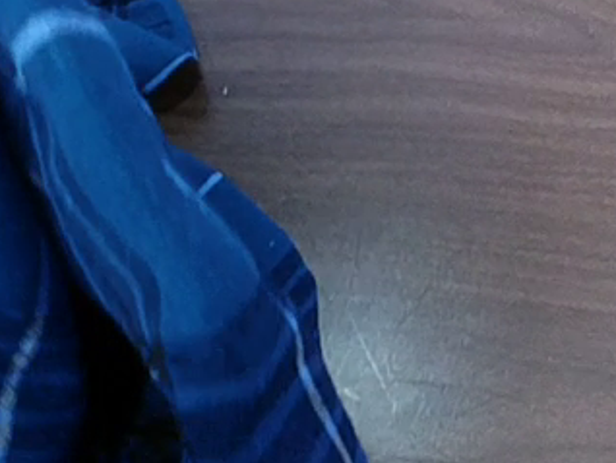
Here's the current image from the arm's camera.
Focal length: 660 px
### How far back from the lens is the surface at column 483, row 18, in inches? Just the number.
12.0

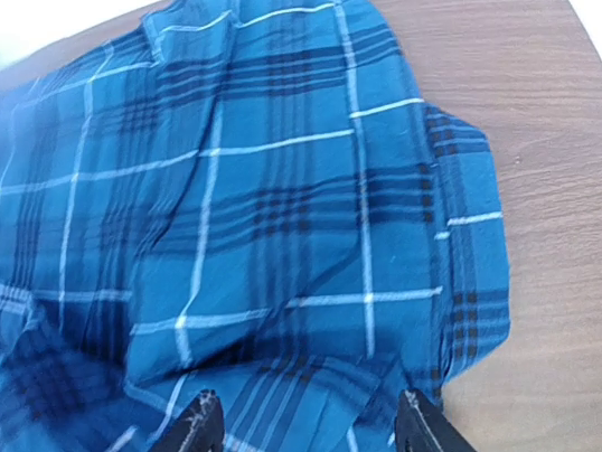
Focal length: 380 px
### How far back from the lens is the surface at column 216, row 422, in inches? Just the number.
3.5

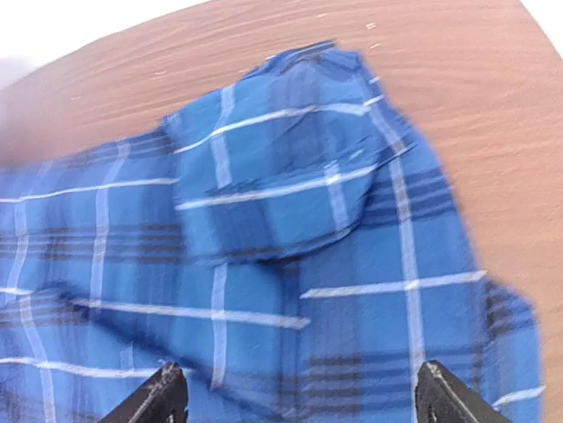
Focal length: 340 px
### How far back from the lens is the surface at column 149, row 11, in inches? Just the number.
17.1

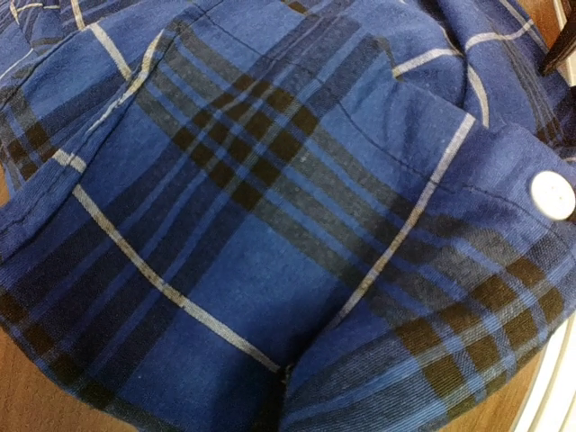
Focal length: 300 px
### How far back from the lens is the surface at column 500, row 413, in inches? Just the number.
3.9

